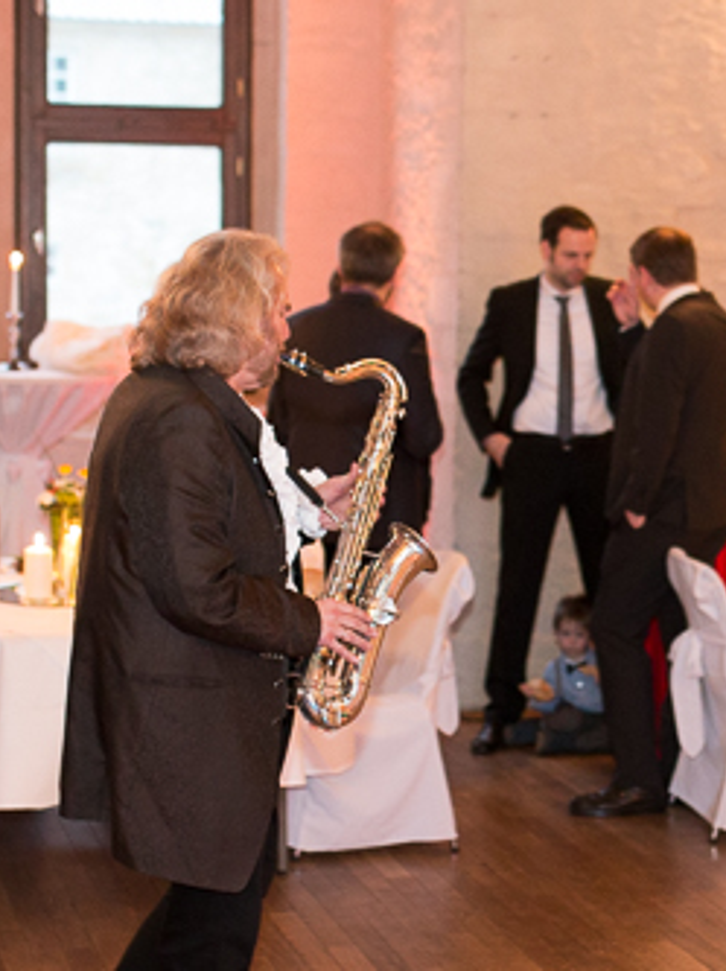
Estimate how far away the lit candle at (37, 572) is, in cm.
459.4
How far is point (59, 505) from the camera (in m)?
4.738
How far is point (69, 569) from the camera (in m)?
4.664
